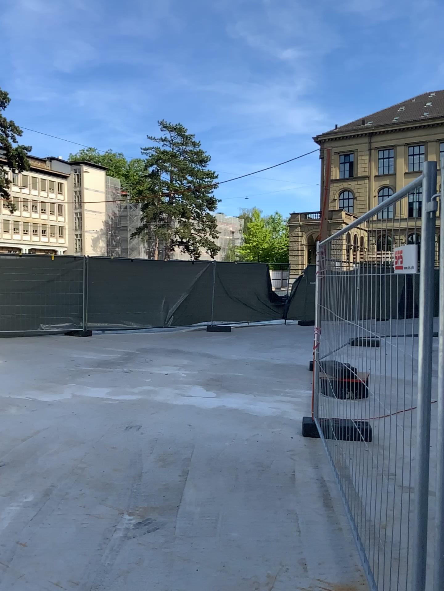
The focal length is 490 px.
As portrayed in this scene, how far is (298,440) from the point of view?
4797 mm

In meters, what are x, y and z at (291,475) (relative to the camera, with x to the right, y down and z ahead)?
(0.57, 1.50, 3.95)

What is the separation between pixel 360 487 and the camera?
145 inches

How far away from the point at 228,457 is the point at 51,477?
150 cm

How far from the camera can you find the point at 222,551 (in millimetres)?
2871

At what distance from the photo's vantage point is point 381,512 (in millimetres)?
3238

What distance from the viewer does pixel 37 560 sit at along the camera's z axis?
2.74m

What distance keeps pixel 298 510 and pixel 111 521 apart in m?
1.26

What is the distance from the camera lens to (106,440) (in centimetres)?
461

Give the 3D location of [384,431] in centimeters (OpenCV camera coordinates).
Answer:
(107, 94, 321)

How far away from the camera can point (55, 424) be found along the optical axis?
16.3 ft

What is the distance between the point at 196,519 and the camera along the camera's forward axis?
127 inches

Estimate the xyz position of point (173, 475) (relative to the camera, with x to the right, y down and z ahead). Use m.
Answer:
(-0.38, 1.49, 3.92)

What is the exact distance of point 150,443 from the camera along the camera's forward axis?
4609mm
